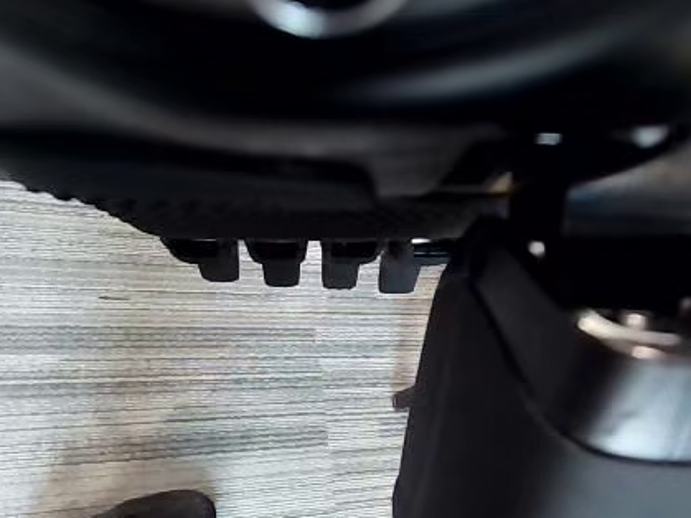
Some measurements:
| greater camera distance (the surface at x=42, y=500, the surface at x=9, y=228) | The surface at x=9, y=228 |
| measured depth of the surface at x=152, y=436 | 505 mm |
| closest to lens, the surface at x=86, y=314 or the surface at x=296, y=231 | The surface at x=296, y=231 |
| closest to lens, the surface at x=37, y=368 or the surface at x=126, y=183 | The surface at x=126, y=183 |
| line length the surface at x=86, y=314 to the surface at x=37, y=368 | 75 mm |
